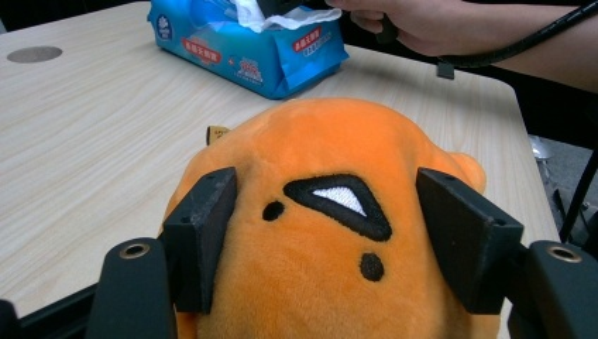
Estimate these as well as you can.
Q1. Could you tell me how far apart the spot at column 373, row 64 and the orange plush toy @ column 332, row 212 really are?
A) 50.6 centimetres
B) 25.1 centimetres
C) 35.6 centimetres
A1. C) 35.6 centimetres

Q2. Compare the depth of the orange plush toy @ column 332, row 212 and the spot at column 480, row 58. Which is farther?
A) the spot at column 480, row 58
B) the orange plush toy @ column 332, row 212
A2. A) the spot at column 480, row 58

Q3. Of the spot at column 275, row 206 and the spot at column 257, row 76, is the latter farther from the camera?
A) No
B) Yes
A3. B) Yes

